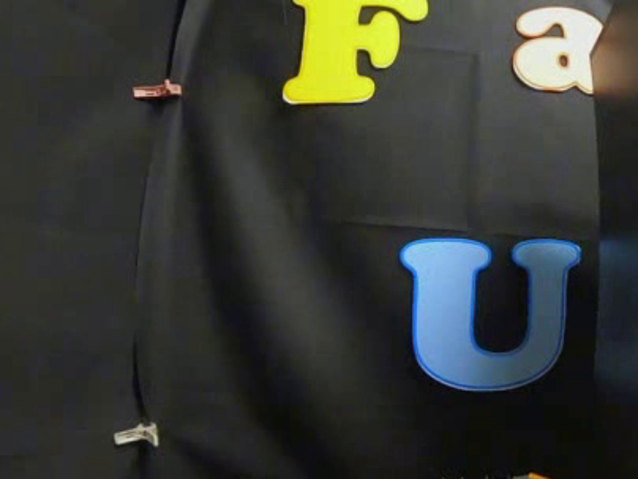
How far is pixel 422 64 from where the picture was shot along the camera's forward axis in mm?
906

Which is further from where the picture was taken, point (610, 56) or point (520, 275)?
point (520, 275)

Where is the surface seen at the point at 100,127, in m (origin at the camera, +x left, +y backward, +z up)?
(0.381, -0.794, 0.216)

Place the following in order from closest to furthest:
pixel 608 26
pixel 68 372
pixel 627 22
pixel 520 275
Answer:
pixel 627 22 < pixel 608 26 < pixel 68 372 < pixel 520 275

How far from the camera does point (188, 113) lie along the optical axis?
96.1 cm

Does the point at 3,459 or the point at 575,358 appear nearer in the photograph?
the point at 3,459

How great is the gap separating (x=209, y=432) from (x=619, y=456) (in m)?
0.736

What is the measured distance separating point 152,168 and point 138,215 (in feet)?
0.357

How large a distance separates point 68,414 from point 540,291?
2.707ft

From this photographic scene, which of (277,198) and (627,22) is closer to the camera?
(627,22)

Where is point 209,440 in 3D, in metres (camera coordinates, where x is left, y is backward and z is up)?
(0.227, -0.911, -0.444)

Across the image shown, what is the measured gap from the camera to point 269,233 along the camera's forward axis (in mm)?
922

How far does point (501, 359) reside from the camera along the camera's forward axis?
2.677 feet

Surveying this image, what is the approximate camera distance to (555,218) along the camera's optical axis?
82.3 centimetres

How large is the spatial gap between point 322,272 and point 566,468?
0.627m

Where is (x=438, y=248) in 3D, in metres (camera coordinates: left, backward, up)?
(-0.206, -0.856, -0.019)

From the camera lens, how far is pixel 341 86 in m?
0.926

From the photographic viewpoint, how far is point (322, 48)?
3.085ft

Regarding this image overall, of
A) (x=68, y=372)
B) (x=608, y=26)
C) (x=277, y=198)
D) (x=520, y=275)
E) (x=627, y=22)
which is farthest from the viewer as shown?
(x=277, y=198)

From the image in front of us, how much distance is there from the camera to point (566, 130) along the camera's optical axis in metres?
0.836

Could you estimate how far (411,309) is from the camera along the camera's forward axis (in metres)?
0.865

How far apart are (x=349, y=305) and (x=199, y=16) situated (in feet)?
2.489

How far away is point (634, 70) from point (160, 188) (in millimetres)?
816
